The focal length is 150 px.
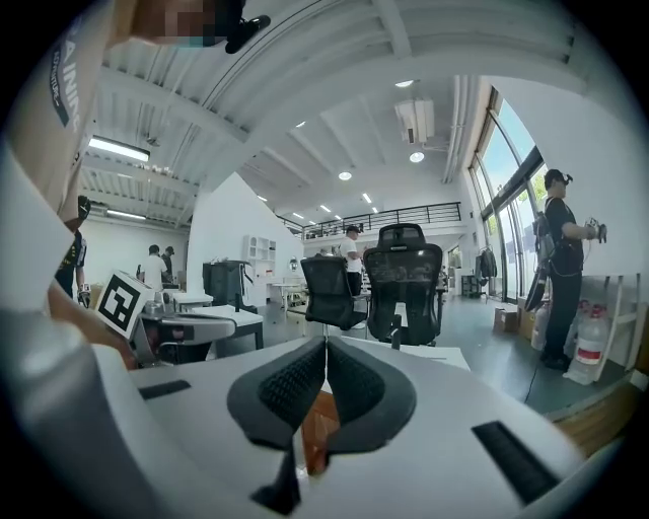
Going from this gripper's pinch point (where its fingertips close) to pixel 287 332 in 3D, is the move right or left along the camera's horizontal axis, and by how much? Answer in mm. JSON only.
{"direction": "left", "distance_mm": 543}

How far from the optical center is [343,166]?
18.784ft

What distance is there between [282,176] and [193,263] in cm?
541.6

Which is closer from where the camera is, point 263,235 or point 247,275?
point 247,275

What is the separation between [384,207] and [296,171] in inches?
152.74

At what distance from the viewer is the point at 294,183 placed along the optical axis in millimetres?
6628

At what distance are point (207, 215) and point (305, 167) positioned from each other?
15.271 ft

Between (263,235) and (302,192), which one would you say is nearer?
(263,235)

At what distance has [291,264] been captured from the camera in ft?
17.14

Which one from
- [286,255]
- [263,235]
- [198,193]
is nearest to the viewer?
[198,193]

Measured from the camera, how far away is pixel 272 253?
14.670 feet

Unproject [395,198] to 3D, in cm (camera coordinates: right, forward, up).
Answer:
(274.9, 547.6, 250.9)

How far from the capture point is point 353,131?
394.4cm

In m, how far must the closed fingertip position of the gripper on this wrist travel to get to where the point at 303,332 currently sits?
2.13

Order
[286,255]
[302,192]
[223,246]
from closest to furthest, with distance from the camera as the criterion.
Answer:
[223,246] → [286,255] → [302,192]

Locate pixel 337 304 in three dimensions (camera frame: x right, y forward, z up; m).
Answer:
(0.094, 1.277, -0.366)

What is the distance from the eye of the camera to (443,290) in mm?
978

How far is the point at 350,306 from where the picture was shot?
121.7cm

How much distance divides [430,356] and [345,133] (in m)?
5.75

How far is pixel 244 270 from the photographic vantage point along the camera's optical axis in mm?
2553

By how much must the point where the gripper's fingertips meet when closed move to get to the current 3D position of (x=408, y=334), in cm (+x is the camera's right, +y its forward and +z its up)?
(52.5, 74.4, -40.4)

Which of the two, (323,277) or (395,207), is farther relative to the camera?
(395,207)

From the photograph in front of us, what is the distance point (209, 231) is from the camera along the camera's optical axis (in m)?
2.58

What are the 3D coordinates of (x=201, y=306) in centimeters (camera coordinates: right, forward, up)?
(-169.3, 169.8, -60.9)

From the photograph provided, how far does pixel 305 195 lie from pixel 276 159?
220.7cm

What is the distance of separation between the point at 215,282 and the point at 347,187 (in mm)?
5942

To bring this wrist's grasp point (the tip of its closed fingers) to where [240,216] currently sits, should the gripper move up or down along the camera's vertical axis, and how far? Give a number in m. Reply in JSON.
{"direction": "up", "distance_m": 1.209}
